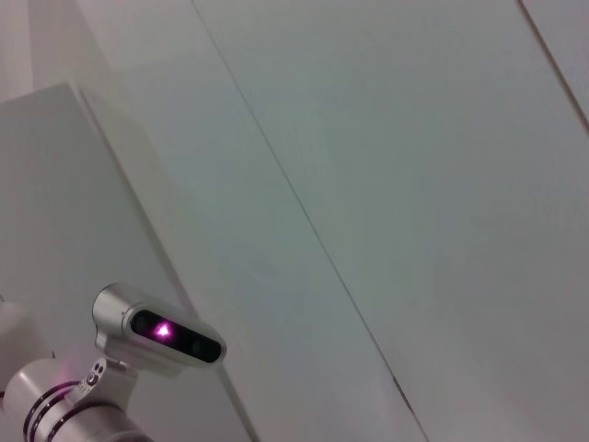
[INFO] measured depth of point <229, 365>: 128.6cm
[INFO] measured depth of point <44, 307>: 134.2cm
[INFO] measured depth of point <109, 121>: 128.6cm
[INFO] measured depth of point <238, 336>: 111.4cm
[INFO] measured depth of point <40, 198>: 137.6cm
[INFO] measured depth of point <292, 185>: 68.0cm
